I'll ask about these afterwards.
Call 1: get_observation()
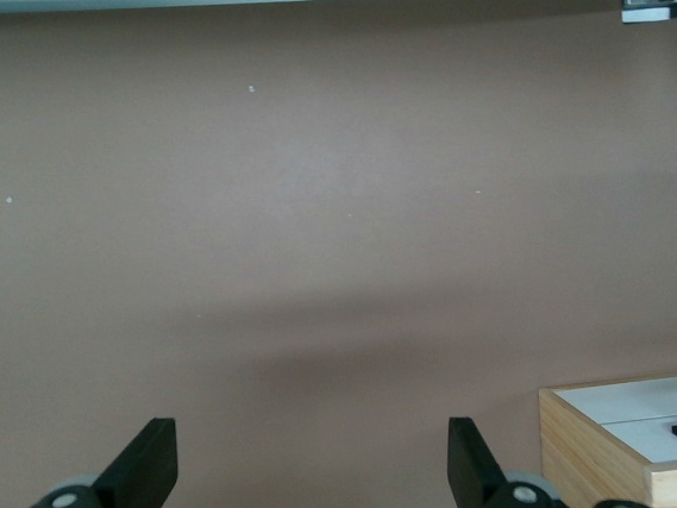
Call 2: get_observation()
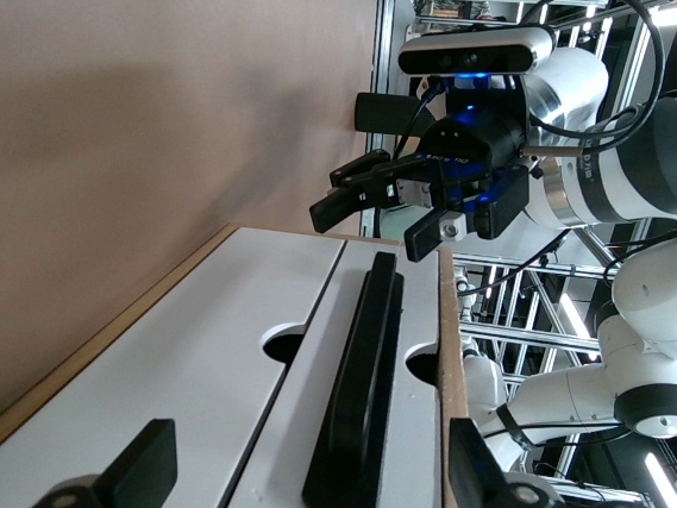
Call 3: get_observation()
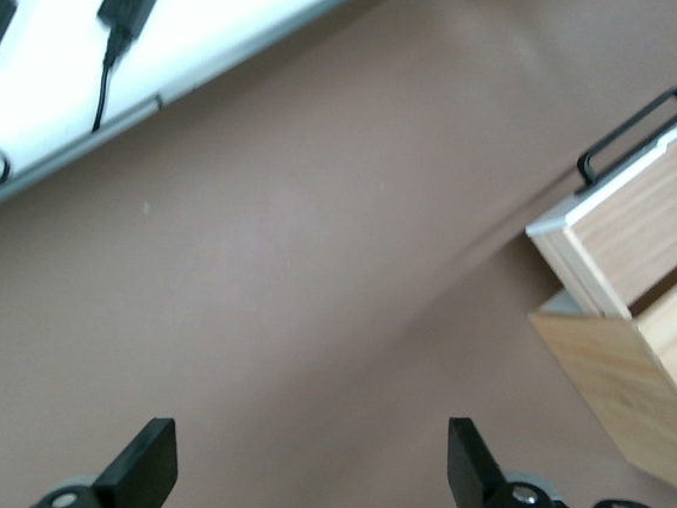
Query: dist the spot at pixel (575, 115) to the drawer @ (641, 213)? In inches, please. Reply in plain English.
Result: About 7.5 inches apart.
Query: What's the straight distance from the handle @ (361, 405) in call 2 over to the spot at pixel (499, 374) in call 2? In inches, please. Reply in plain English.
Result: The distance is about 30.7 inches.
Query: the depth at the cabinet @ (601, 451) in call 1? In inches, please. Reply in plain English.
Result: Around 18.2 inches.
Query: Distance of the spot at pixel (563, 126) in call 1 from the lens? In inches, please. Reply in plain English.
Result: Estimated at 22.2 inches.
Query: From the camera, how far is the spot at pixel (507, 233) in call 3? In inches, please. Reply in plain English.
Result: 24.9 inches or so.
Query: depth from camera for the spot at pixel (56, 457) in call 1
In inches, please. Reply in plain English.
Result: Its depth is about 22.2 inches.
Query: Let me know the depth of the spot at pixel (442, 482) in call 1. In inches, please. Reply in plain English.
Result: 23.2 inches.
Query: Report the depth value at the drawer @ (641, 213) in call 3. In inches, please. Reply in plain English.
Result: Maybe 21.4 inches.
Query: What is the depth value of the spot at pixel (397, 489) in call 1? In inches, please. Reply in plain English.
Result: The spot at pixel (397, 489) in call 1 sits about 23.2 inches away.
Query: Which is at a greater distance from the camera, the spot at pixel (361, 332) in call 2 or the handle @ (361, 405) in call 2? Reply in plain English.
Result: The spot at pixel (361, 332) in call 2 lies farther out.
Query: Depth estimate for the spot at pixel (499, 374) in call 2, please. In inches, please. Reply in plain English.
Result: I'd say 34.7 inches.
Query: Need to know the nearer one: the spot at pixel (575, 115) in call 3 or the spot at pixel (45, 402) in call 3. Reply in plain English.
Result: The spot at pixel (45, 402) in call 3 sits closer.
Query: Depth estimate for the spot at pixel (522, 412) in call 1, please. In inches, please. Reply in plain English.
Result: Roughly 23.2 inches from the viewpoint.
